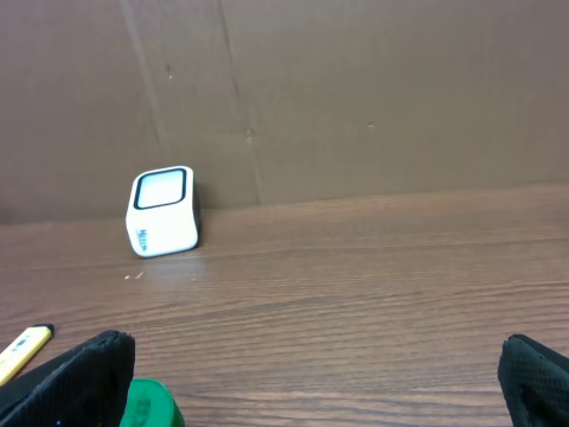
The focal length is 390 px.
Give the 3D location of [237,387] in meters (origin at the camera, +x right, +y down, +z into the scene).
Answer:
(-0.037, 0.142, 0.318)

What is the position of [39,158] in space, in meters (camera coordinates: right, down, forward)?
(-0.424, -0.096, 0.703)

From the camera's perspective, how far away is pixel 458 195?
0.569 m

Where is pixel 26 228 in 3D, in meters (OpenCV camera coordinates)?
(-0.465, 0.027, 0.736)

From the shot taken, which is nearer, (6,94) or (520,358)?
(520,358)

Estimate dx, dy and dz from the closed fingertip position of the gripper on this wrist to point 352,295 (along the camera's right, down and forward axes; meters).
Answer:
(0.064, 0.052, 0.303)

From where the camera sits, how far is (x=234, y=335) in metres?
0.376

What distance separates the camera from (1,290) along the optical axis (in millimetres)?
539

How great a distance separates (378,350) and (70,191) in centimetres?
63.1

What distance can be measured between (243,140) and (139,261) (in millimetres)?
237

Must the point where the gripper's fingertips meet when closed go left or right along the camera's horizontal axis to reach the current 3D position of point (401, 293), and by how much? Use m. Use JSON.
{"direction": "right", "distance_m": 0.113}

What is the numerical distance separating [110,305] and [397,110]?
1.501ft

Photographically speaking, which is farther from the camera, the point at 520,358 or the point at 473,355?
the point at 473,355

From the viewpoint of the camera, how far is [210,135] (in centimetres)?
62.3

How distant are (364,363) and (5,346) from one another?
1.221 feet

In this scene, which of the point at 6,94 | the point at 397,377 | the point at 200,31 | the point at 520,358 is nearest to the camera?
the point at 520,358

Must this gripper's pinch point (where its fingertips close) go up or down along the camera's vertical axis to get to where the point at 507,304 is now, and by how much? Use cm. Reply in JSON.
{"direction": "down", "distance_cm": 5.2}

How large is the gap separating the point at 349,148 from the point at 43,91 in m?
0.498

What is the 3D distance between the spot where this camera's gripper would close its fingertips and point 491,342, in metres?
0.282

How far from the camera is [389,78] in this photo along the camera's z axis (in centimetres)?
53.7

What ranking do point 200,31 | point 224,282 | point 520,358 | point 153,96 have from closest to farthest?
point 520,358 → point 224,282 → point 200,31 → point 153,96

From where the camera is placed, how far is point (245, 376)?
32.7cm

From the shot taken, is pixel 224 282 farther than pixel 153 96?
No

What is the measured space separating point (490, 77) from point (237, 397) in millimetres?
510

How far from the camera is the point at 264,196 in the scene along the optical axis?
2.140 feet

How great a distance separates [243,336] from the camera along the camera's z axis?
14.70 inches

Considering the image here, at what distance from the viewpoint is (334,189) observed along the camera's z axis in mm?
625
